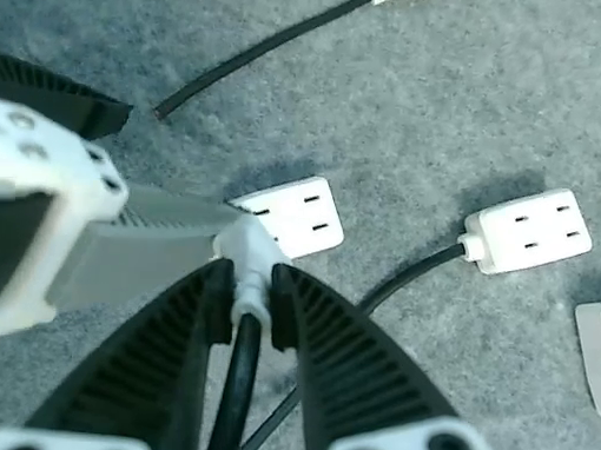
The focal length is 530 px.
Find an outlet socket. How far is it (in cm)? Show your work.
Position in the image: (284, 216)
Endpoints: (278, 186), (300, 257)
Size in pixels = sqrt((300 - 278)**2 + (257 - 186)**2) = 74 px
Real size ~ 3.1 cm
Distance from the camera = focal length * real size / size in pixels = 530 * 3.1 / 74 = 22.2 cm
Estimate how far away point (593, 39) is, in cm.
28.5
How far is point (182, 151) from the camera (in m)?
0.24
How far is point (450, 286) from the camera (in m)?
0.24
